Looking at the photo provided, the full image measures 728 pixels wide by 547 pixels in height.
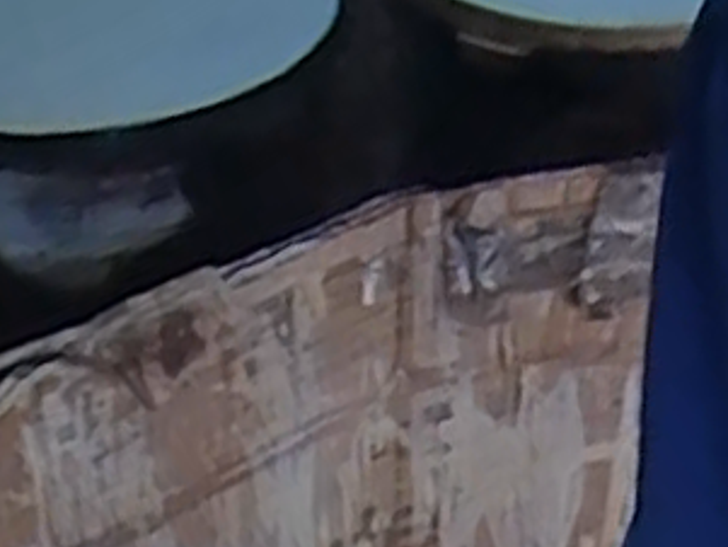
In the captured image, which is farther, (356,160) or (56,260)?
(356,160)

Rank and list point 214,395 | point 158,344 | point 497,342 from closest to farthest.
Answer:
point 158,344
point 214,395
point 497,342

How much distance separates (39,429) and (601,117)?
479 mm

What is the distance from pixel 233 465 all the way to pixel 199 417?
0.220ft

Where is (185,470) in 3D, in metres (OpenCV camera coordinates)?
(-0.133, 0.146, 1.050)

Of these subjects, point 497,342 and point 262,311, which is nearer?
point 262,311

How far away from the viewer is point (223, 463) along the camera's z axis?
1.07 meters

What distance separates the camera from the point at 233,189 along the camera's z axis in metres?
1.29

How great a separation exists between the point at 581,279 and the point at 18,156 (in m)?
0.45

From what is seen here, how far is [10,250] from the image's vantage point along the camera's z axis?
1.07 m

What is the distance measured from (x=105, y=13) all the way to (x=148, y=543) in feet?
1.46

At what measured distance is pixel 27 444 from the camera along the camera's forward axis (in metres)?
0.91

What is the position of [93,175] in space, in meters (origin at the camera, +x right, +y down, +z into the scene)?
(-0.199, -0.072, 1.033)

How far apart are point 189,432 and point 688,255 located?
2.521 ft

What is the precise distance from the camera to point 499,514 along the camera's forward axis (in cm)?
129.8

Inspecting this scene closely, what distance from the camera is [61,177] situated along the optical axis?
1017mm

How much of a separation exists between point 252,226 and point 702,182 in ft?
3.56

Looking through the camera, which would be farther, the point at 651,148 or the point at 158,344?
the point at 651,148

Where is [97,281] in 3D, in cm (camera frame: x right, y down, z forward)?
(-20.9, 0.7, 111.0)

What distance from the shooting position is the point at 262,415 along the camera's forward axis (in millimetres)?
1076

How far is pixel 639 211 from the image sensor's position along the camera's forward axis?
3.653 ft

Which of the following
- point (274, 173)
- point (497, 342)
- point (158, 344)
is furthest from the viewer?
point (274, 173)

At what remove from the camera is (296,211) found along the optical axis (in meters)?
1.40
